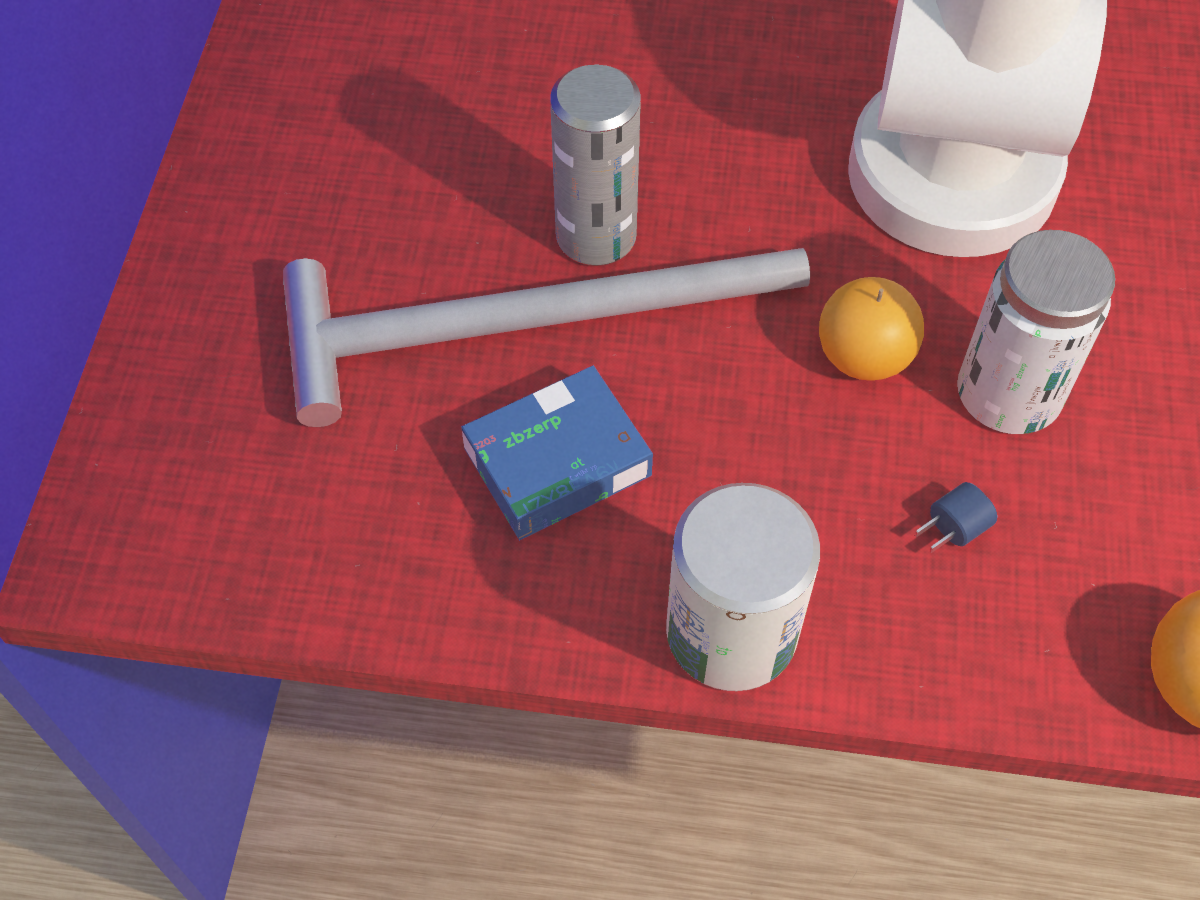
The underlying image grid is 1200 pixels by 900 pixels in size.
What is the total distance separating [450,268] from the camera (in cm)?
99.3

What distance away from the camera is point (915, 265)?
39.12 inches

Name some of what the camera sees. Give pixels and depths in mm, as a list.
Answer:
- can (595, 163): 904 mm

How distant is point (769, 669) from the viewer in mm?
822

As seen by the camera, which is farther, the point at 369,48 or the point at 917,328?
the point at 369,48

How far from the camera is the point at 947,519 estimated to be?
877mm

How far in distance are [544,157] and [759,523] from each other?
14.90 inches

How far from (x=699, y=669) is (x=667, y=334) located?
23.7 centimetres

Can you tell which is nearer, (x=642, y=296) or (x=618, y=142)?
(x=618, y=142)

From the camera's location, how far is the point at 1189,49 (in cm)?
109.3

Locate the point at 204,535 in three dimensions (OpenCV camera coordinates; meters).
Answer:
(-0.232, 0.050, 0.892)

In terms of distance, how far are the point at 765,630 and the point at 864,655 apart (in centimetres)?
10.7

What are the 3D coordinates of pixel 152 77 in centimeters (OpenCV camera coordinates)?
(-29.6, -24.6, 100.8)

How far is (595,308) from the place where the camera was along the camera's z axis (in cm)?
95.3

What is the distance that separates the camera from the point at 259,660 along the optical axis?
856mm

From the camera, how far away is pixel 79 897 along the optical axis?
140.1cm

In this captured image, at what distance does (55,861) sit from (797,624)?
920 millimetres

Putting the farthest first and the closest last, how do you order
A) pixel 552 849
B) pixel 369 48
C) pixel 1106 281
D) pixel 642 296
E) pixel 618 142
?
1. pixel 552 849
2. pixel 369 48
3. pixel 642 296
4. pixel 618 142
5. pixel 1106 281
